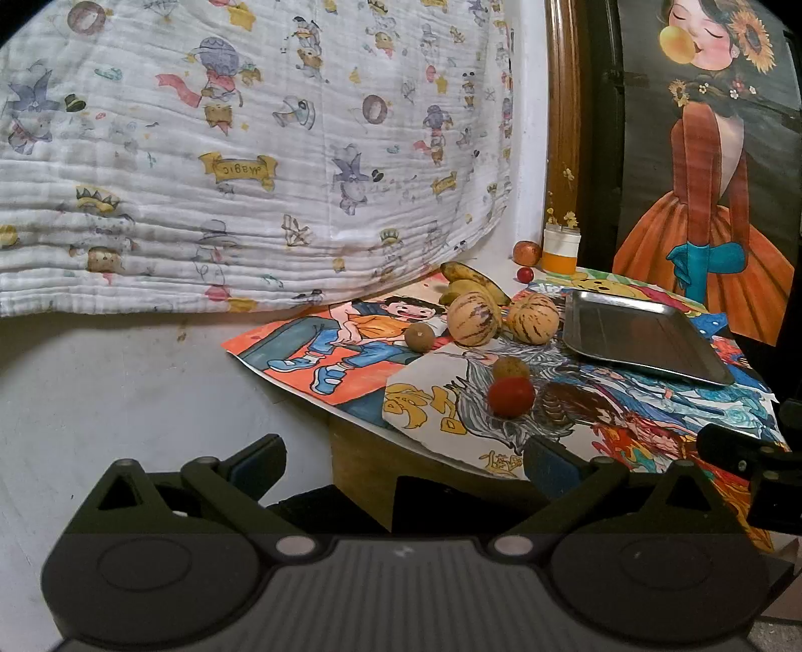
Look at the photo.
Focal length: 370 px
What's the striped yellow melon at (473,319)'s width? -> 1.9 inches wide.
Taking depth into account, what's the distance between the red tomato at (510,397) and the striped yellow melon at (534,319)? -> It comes to 5.6 inches.
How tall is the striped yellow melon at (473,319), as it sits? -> It's 1.9 inches tall.
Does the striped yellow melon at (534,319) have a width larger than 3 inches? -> no
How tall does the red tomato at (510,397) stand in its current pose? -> I'd say 1.0 inches.
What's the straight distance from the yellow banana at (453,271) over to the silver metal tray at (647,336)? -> Estimated: 11.1 inches.
